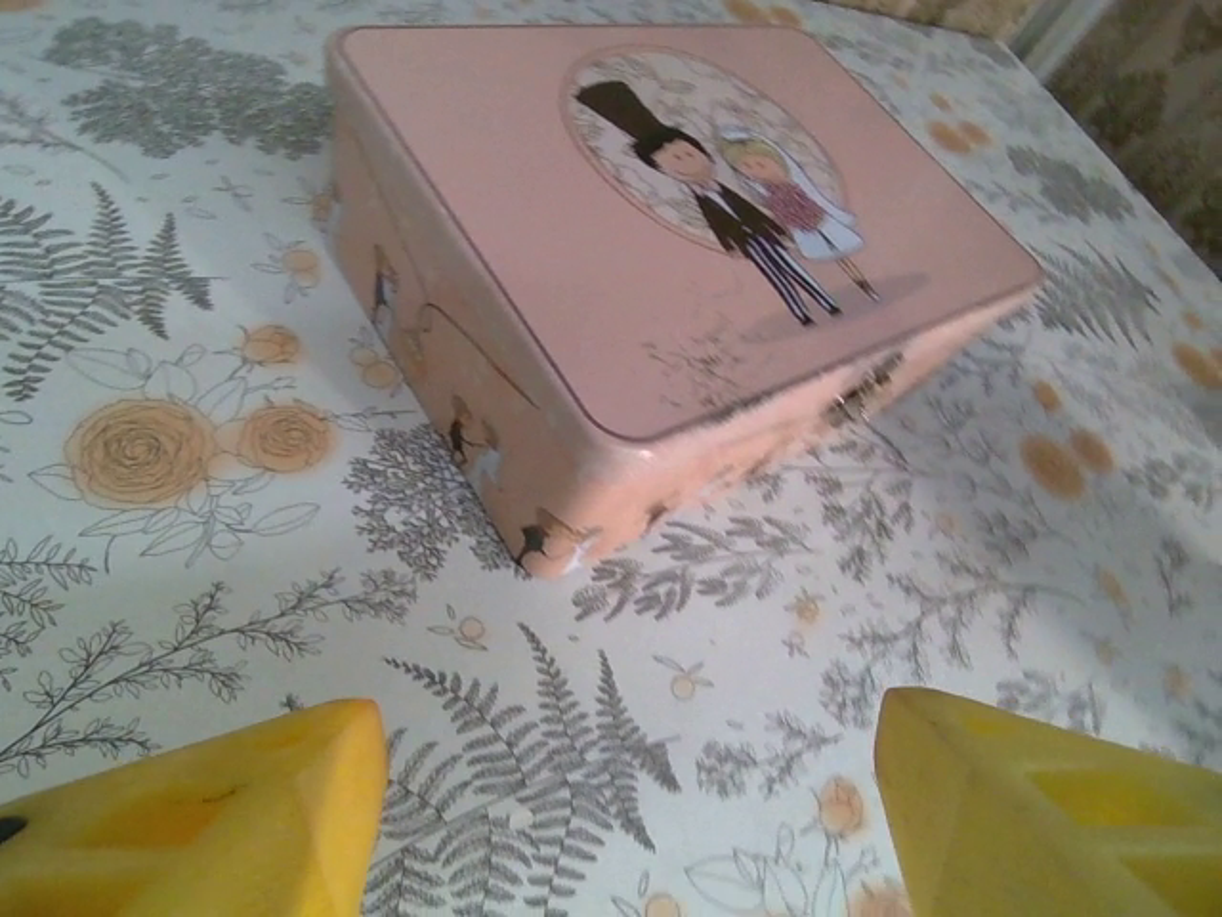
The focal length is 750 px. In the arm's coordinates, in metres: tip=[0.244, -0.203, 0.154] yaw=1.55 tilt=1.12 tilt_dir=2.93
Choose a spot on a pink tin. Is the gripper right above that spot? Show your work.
Pink tin: pixel (646, 256)
Spot straight below the gripper: (449, 876)
Error right in the picture ≈ 0.026 m
Error up in the picture ≈ 0.159 m
Picture right, in the arm's axes = (cos(yaw), sin(yaw)) = (cos(1.55), sin(1.55)) = (0.021, 1.000)
Picture up, in the arm's axes = (-sin(yaw), cos(yaw)) = (-1.000, 0.021)
Move = error right × picture right + error up × picture up = 0.026 × (0.021, 1.000) + 0.159 × (-1.000, 0.021) = (-0.158, 0.029) m
New position = tip + move = (0.244, -0.203) + (-0.158, 0.029) = (0.086, -0.174) m
Length of the move = √((-0.158)² + 0.029²) = 0.161 m
Lined up (within 0.02 m)? 0.161 ≥ 0.02, so no
